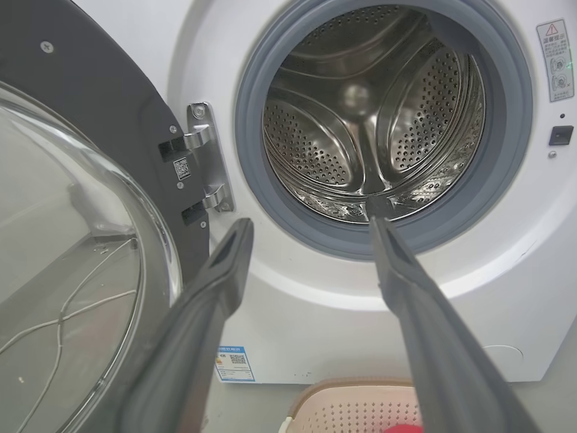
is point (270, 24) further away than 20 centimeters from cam Yes.
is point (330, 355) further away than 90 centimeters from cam No.
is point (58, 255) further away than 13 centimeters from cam Yes.
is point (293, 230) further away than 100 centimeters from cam No.
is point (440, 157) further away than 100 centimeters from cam No.
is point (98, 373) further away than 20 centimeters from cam Yes.
